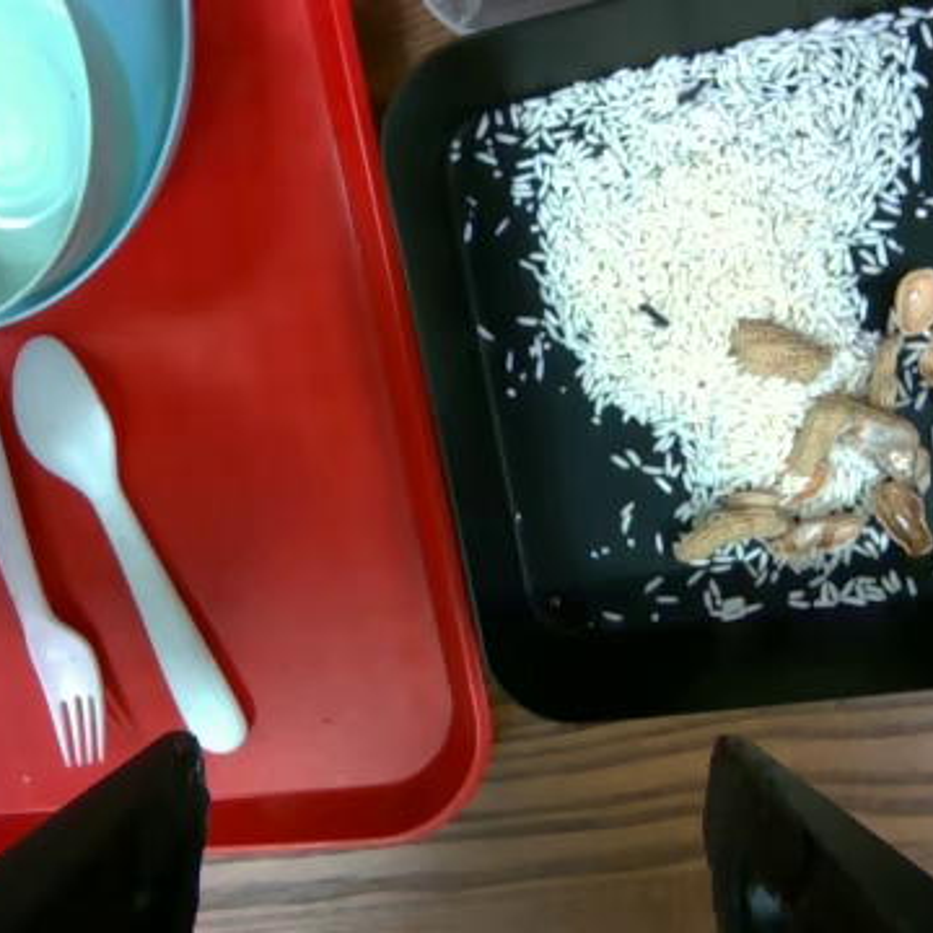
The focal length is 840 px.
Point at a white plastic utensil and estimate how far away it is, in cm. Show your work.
Location: (60, 413)
Endpoints: (23, 350), (239, 745)
Apparent span = √((239 − 23)² + (745 − 350)²) = 450 px
Real span ≈ 15.6 cm
Distance = focal length × real span / apparent span = 840 × 15.6 / 450 = 29.1 cm
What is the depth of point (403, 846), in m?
0.309
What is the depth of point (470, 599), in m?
0.245
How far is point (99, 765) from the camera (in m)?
0.321
